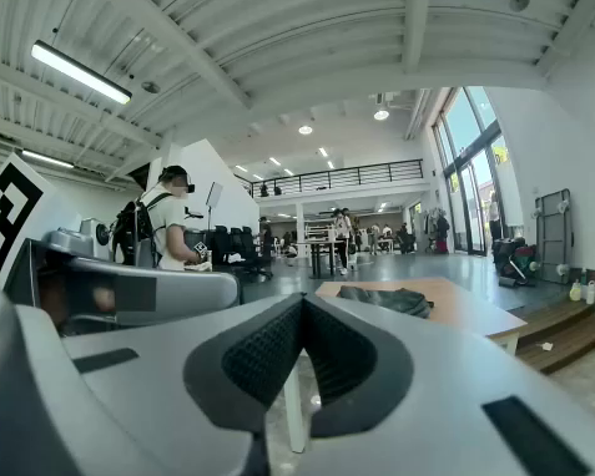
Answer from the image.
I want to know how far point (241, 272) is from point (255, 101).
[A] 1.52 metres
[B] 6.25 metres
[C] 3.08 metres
[C]
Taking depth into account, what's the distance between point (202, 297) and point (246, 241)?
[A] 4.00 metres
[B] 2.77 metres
[A]
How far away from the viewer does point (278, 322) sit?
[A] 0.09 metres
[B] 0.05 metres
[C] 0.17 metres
[A]
